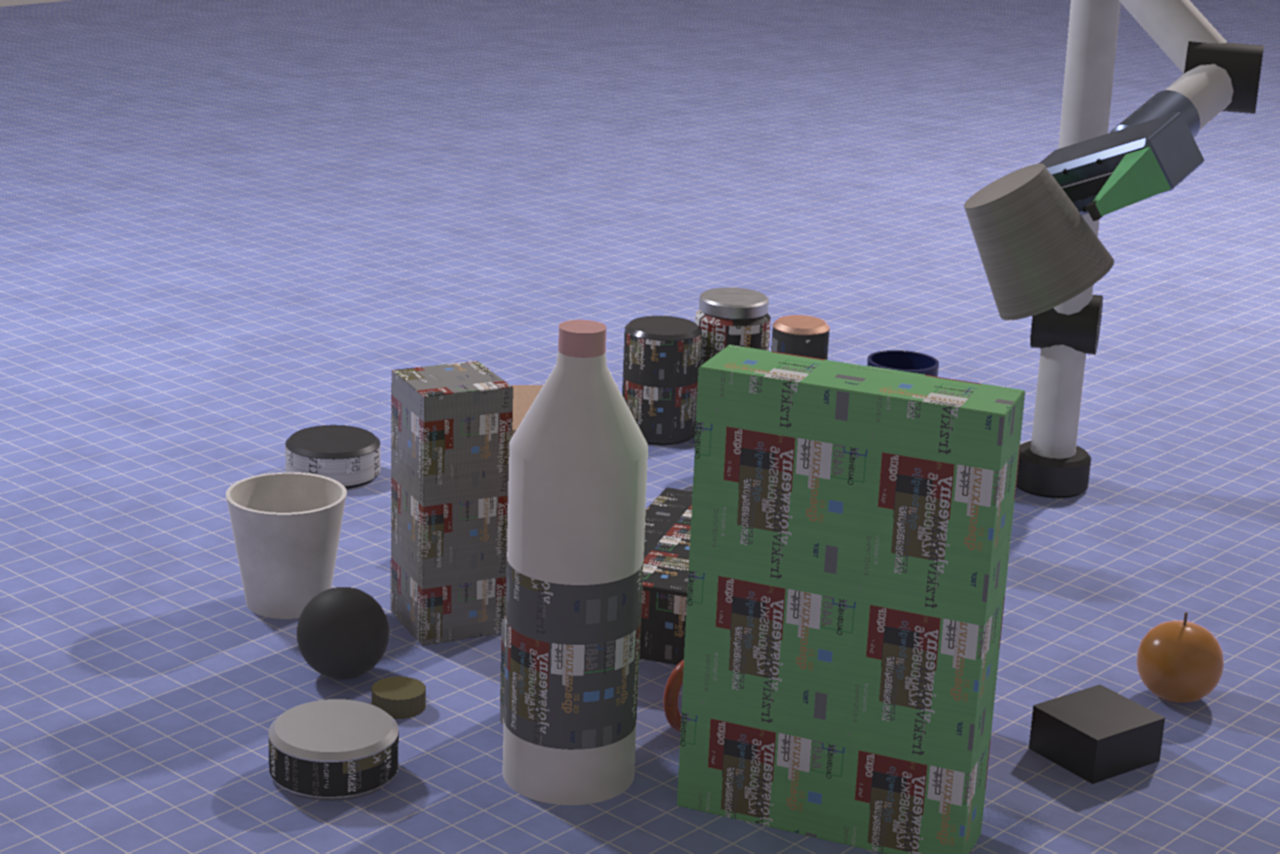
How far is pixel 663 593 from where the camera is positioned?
5.358ft

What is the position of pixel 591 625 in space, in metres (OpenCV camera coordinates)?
(-0.031, 0.125, 1.400)

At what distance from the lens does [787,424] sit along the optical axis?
4.380 feet

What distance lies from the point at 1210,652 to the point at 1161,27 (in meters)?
0.513

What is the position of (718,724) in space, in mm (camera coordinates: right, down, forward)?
(50, 190, 1414)

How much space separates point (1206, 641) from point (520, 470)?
54.5 centimetres

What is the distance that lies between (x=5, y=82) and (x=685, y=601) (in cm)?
248.8

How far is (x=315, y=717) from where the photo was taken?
1467 mm

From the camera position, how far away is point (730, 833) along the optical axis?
1.412m

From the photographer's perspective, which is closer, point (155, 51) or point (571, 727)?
point (571, 727)

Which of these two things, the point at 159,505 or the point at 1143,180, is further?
the point at 159,505

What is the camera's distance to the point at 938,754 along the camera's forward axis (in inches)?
53.55

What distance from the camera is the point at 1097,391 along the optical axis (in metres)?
2.333

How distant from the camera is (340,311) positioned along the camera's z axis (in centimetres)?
250.8

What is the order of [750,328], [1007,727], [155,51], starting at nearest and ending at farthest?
[1007,727] < [750,328] < [155,51]

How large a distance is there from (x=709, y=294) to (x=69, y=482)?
62.9cm

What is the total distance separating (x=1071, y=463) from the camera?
201.0 centimetres
